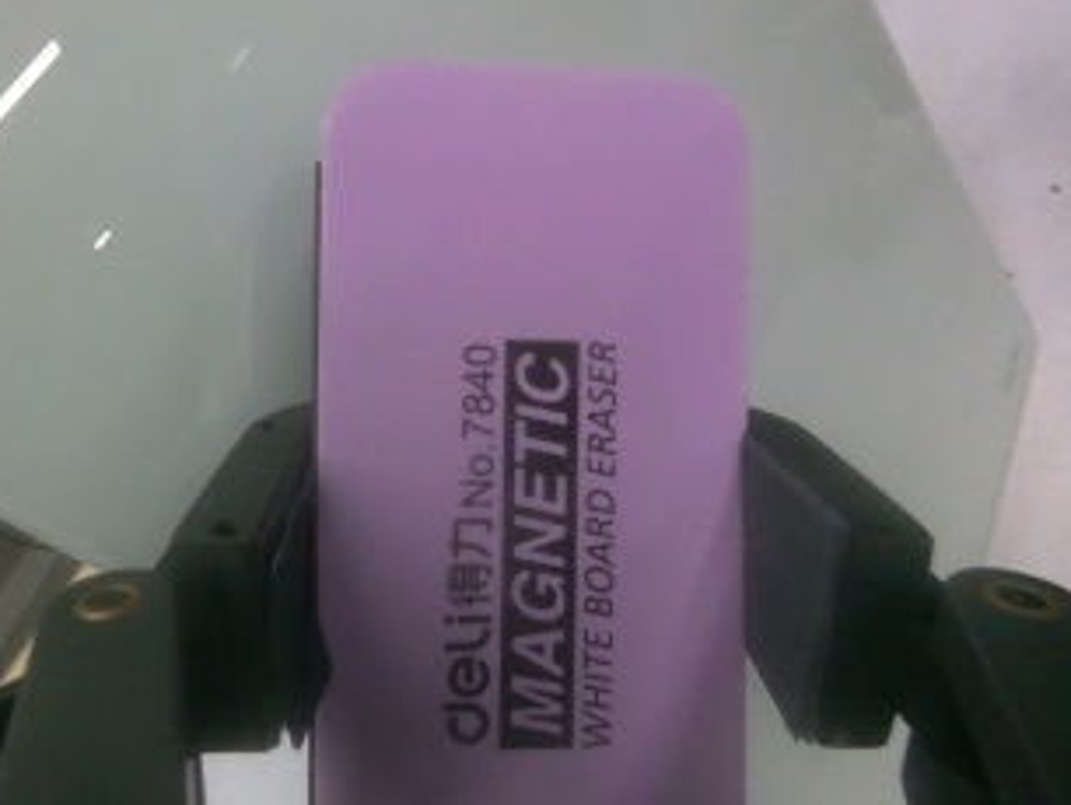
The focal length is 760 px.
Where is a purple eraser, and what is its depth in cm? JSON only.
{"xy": [533, 379], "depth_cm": 8.7}
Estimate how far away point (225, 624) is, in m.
0.070
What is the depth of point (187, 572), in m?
0.069
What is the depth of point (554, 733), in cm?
8.5
